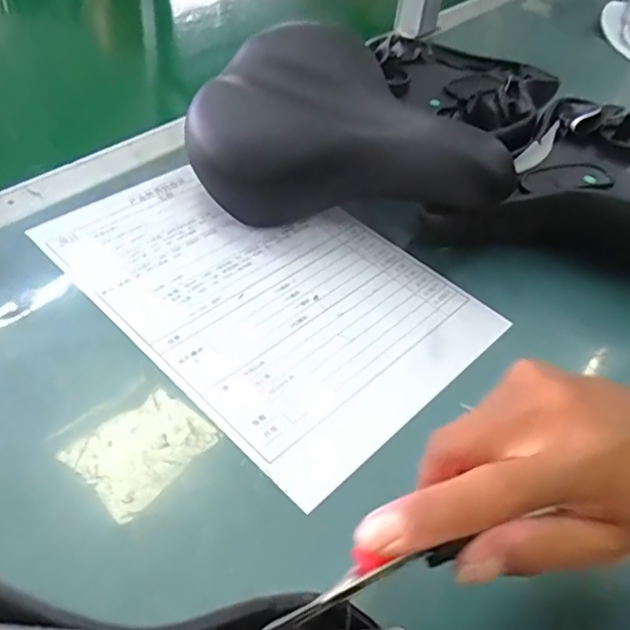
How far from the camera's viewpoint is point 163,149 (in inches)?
20.67

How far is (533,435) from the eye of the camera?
20.7cm

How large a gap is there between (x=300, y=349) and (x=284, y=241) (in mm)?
113

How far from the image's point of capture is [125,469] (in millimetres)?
322

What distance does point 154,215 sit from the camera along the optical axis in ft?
1.536

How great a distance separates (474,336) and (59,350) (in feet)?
0.894

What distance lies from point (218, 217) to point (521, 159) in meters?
0.251

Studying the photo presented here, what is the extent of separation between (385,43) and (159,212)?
266 mm

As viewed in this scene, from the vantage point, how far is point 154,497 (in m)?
0.313

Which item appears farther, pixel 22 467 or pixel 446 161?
pixel 446 161

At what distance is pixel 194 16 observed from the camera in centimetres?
79.0

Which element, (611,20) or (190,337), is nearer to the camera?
(190,337)

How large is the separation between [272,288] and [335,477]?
154mm

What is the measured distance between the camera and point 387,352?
1.307ft

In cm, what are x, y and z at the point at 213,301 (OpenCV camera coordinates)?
(-7.0, -0.9, 41.4)

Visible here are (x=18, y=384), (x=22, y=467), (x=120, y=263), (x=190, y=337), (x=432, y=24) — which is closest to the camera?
(x=22, y=467)

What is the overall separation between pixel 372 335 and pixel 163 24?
1.007m

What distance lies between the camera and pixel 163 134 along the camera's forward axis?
0.538 meters

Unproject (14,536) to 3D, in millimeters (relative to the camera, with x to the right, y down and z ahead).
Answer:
(-148, 109, 294)

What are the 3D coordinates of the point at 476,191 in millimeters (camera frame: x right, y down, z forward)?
(116, -89, 429)

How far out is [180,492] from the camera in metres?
0.314

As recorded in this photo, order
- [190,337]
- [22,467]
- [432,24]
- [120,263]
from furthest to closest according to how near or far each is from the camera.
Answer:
1. [432,24]
2. [120,263]
3. [190,337]
4. [22,467]

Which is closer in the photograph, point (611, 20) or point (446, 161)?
point (446, 161)
